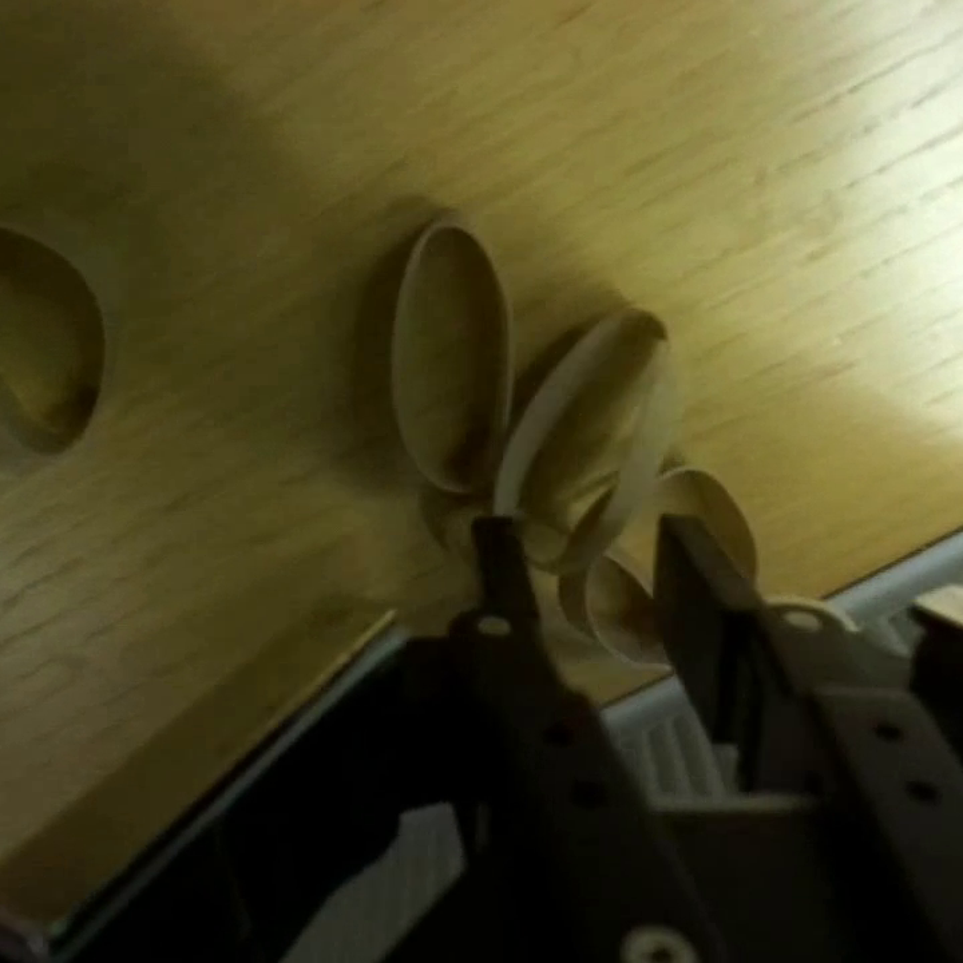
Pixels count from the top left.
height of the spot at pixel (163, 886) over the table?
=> approximately 13.4 cm
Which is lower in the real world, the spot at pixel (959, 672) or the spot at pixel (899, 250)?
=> the spot at pixel (899, 250)
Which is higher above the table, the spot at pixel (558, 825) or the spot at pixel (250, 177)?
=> the spot at pixel (558, 825)
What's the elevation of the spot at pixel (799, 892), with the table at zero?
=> approximately 13.2 cm
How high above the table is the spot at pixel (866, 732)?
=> approximately 11.7 cm
